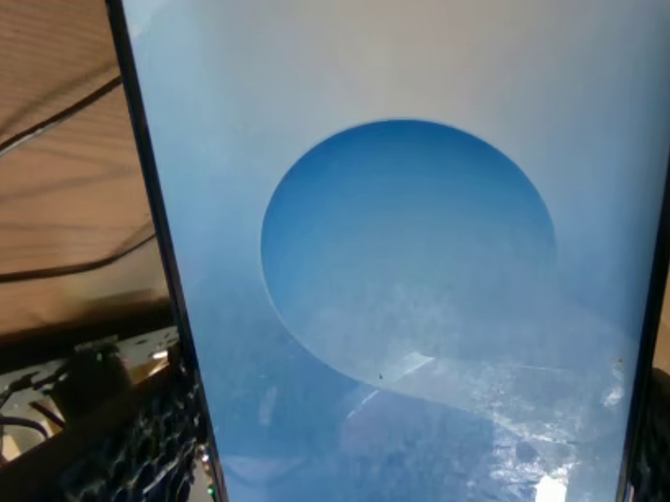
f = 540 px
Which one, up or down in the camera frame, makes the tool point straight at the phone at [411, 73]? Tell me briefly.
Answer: Should be up.
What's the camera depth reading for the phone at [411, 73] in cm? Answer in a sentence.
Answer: It's about 7.3 cm away.
